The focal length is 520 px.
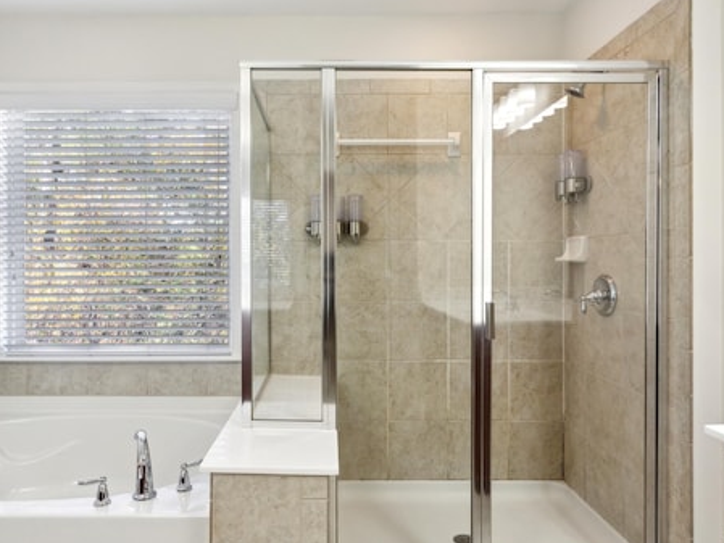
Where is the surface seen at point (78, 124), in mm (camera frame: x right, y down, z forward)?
(-1374, -708, 2447)

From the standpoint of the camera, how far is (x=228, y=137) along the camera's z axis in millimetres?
2501

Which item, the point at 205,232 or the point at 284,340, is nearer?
the point at 284,340

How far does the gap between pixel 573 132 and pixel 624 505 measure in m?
1.40

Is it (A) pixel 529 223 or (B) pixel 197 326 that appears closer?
(A) pixel 529 223

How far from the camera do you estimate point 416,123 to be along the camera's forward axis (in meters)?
1.97

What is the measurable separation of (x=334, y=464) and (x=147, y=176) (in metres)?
1.71

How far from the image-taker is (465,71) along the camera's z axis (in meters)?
1.85

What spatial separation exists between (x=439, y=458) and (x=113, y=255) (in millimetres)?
1764

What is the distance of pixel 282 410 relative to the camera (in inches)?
72.3

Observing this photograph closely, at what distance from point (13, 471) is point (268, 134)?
189 cm

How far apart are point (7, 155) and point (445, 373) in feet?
7.54

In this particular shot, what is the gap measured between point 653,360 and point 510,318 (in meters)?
0.50

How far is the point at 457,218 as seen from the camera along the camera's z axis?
1.93 metres

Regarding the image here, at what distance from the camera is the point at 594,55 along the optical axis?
230 centimetres

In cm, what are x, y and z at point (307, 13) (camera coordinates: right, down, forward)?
(-27, -123, 250)

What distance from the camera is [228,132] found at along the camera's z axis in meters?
2.50

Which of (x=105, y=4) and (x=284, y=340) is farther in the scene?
(x=105, y=4)

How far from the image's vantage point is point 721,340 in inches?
68.2

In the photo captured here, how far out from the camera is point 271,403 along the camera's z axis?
6.01 feet

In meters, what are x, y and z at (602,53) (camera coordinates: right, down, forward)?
(0.99, -0.90, 2.24)
